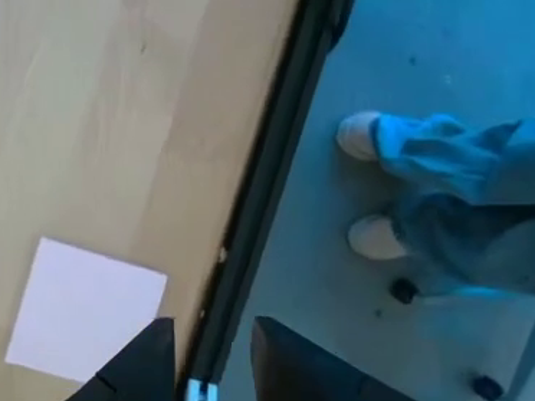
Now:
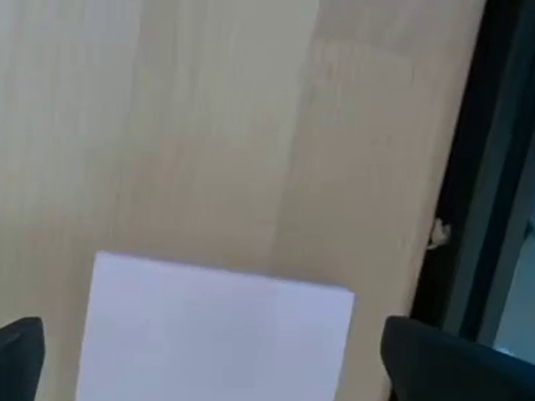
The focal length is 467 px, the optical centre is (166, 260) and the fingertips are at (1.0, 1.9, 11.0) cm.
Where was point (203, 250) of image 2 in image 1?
[95, 244]
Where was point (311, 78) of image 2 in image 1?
[159, 167]
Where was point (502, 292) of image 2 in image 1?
[248, 287]
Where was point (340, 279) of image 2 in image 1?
[163, 269]
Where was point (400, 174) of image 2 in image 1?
[203, 222]
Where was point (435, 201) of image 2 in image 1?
[221, 238]
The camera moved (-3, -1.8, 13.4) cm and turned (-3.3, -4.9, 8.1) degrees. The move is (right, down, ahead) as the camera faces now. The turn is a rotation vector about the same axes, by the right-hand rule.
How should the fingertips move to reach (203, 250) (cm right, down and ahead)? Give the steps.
In image 1: (95, 244)
Lens distortion: small
With the camera's turn undone = (95, 244) rotated by (3.3, 4.9, -8.1) degrees = (132, 225)
Shift in x = 132 - 203 = -71 px
Pixels from centre = 132 - 166 = -34 px
Depth = (focal length · move right - pixels from centre · move ahead) / shift = (467 · (-3) - (-34) · 13.4) / (-71) = (-1401 - (-455.6)) / (-71) = -945.4 / (-71) = 13.3 cm
Right of the camera = (x - centre x) · depth / focal length = (203 - 166) · 13.3 / 467 = 1.1 cm
Down from the camera = (y - centre y) · depth / focal length = (250 - 260) · 13.3 / 467 = -0.3 cm
From the fingertips = (right, down, depth) - fingertips = (1.1, -0.3, 13.3) - (1.0, 1.9, 11.0) = (0.1, -2.2, 2.3) cm
Between the fingers? no
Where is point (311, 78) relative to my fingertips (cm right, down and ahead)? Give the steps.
In image 1: (159, 167)
Lens distortion: small
With the camera's turn undone = (159, 167) rotated by (3.3, 4.9, -8.1) degrees = (184, 138)
Shift in x = 184 - 311 = -127 px
Pixels from centre = 184 - 166 = 18 px
Depth = (focal length · move right - pixels from centre · move ahead) / shift = (467 · (-3) - 18 · 13.4) / (-127) = (-1401 - 241.2) / (-127) = -1642.2 / (-127) = 12.9 cm
Right of the camera = (x - centre x) · depth / focal length = (311 - 166) · 12.9 / 467 = 4.0 cm
Down from the camera = (y - centre y) · depth / focal length = (78 - 260) · 12.9 / 467 = -5.0 cm
From the fingertips = (right, down, depth) - fingertips = (4.0, -5.0, 12.9) - (1.0, 1.9, 11.0) = (3.0, -6.9, 1.9) cm
Between the fingers? no
